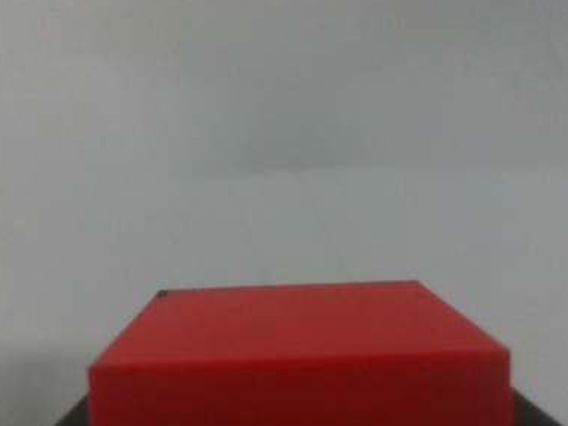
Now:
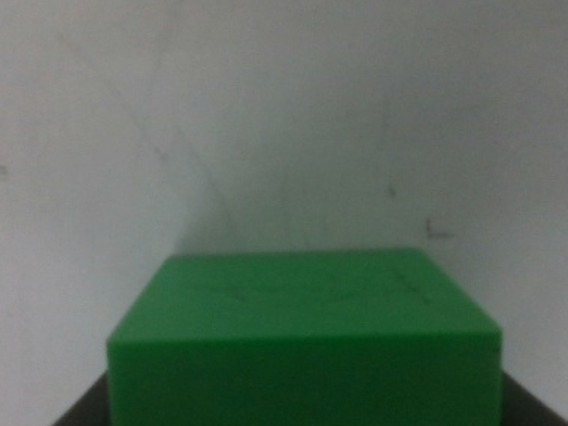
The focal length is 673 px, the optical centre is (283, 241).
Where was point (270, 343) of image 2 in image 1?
moved
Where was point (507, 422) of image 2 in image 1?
on the gripper
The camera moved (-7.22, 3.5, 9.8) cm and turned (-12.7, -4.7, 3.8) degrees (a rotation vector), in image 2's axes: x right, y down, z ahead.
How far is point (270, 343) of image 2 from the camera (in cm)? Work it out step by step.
Same point in image 1: it moved, so can't triangulate
Depth by eye ≈ 9.0 cm
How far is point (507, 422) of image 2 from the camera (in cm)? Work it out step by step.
Same point in image 1: it moves with the camera, so can't triangulate
Depth by eye ≈ 9.2 cm
